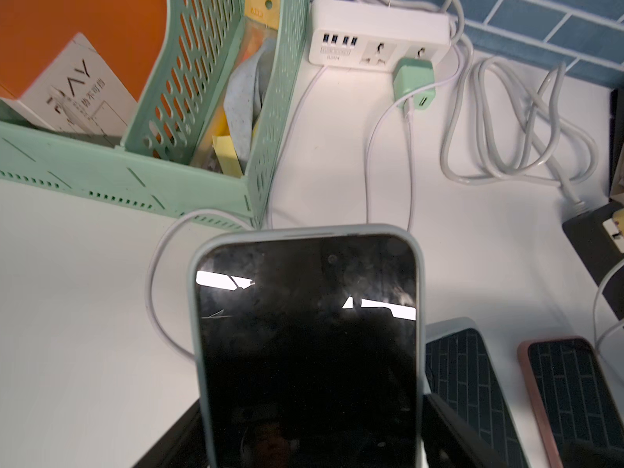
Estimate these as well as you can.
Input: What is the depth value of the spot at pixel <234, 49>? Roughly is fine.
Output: 12in
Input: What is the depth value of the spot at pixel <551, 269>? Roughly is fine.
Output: 11in
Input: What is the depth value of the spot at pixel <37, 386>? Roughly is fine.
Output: 8in
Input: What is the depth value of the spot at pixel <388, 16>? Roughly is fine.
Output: 12in
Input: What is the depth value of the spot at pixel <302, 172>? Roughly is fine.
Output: 11in
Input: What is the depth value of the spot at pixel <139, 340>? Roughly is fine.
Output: 9in
